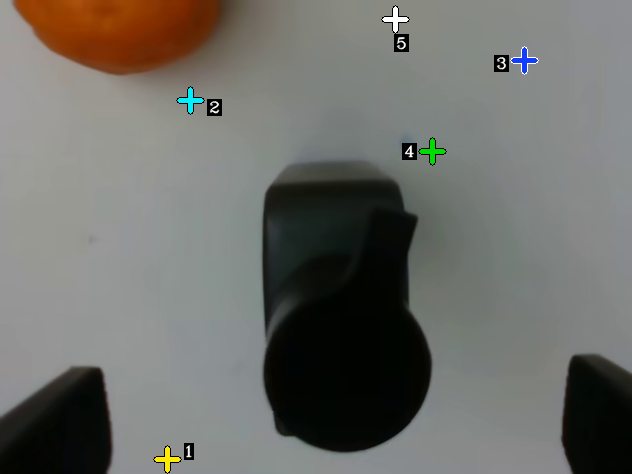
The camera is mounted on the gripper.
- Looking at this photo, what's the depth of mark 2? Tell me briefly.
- Maybe 221 mm.
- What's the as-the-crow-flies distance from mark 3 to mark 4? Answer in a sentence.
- My estimate is 46 mm.
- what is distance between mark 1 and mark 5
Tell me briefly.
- Around 197 mm, point to point.
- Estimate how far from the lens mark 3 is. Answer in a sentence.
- Mark 3 sits about 220 mm away.
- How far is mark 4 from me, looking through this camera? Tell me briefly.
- Looks like 226 mm.
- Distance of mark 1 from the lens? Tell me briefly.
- 251 mm.
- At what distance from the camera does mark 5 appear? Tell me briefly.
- 216 mm, roughly.
